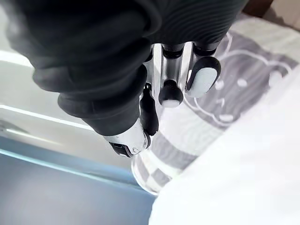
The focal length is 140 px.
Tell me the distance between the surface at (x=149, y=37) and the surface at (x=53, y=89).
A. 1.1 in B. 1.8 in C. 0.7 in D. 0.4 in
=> B
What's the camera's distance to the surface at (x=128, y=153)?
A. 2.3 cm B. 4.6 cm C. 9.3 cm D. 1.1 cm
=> C
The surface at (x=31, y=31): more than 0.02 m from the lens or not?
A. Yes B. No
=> A
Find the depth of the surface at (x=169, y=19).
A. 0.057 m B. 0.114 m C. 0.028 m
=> A
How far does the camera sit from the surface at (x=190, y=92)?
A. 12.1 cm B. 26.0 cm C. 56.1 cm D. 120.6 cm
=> A
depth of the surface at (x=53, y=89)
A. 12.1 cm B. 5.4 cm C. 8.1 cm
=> B
